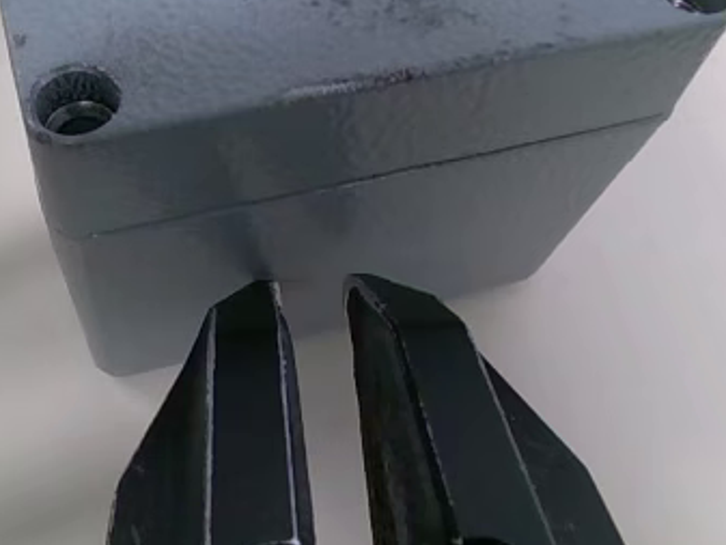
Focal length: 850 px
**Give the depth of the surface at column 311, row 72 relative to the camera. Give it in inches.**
3 inches

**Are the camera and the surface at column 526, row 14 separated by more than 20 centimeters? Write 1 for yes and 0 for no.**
0

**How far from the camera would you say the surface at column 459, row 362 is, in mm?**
76 millimeters

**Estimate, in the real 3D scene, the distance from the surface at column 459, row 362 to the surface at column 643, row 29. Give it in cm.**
4 centimeters

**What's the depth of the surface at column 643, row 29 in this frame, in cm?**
9 centimeters

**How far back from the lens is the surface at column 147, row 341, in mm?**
107 millimeters

